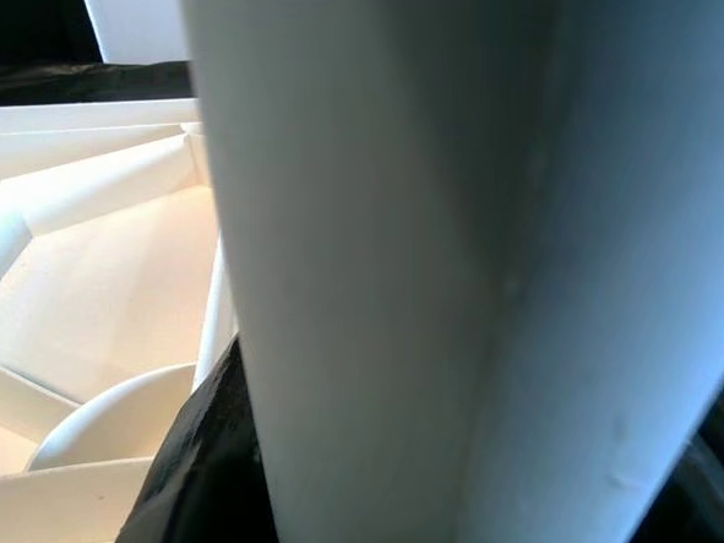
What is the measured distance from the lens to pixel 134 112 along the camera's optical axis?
0.286m

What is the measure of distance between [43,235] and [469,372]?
9.09 inches

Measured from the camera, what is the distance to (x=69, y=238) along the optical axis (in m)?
0.219

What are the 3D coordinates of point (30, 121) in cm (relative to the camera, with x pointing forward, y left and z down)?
(27.6, 18.7, -8.4)

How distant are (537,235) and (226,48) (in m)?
0.038

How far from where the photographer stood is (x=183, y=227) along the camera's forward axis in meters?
0.225

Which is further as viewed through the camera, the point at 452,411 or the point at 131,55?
the point at 131,55

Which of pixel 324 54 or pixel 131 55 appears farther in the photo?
pixel 131 55

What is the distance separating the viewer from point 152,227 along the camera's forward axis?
0.743ft

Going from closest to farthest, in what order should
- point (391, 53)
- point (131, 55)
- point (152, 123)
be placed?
point (391, 53), point (152, 123), point (131, 55)

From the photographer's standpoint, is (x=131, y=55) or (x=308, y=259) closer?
(x=308, y=259)

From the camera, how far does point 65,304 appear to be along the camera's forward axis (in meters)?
0.181

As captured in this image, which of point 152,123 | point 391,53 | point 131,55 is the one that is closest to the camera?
point 391,53

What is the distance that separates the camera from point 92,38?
0.494m

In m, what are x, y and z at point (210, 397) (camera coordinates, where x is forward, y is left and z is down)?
(0.066, 0.020, 0.017)

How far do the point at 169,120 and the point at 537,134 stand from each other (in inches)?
10.87

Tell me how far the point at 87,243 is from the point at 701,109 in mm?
229

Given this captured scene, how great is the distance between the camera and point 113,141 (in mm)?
260

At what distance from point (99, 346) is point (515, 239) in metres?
0.157

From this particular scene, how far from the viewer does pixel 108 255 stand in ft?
0.685

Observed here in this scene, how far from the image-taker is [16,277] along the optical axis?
195 mm

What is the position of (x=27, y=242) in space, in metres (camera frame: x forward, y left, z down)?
(0.214, 0.145, -0.013)

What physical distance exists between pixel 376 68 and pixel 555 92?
1.5cm
